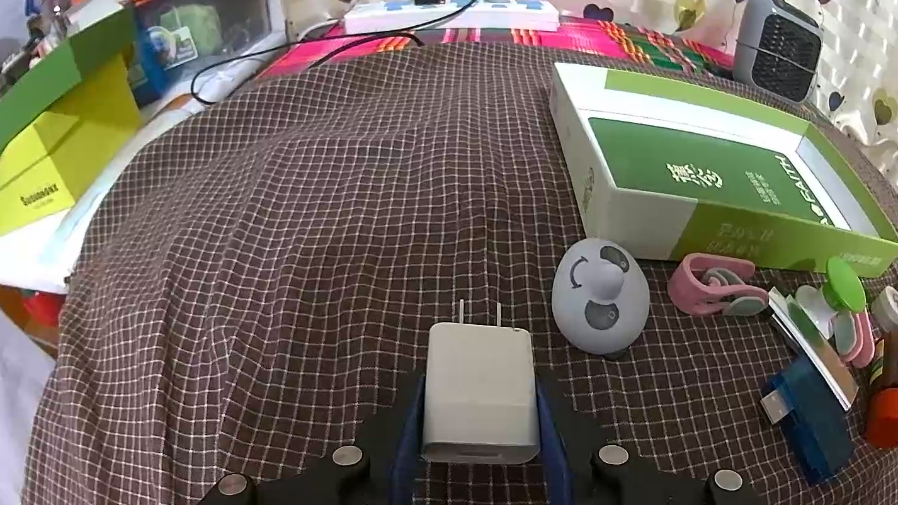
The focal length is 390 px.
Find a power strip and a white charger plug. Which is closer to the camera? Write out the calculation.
Power strip: at (508, 17), depth: about 36.9 cm
White charger plug: at (477, 357), depth: about 10.9 cm
Compare the depths: 10.9 < 36.9
Closer: white charger plug
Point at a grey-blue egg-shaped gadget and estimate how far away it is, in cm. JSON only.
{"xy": [600, 304], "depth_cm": 12.8}
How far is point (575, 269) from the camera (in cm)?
13.4
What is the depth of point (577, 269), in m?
0.134
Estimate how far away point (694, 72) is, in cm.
33.6
